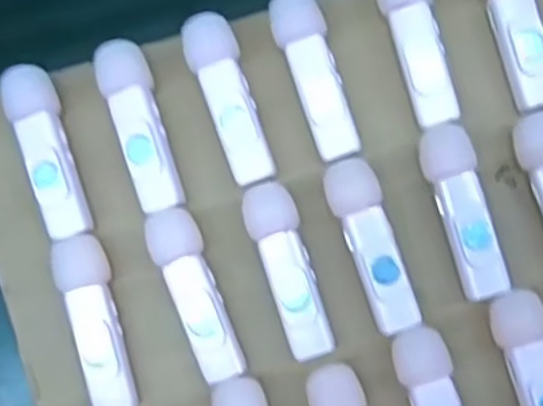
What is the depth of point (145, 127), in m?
0.278
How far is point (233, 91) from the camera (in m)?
0.279
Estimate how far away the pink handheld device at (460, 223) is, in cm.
28.4
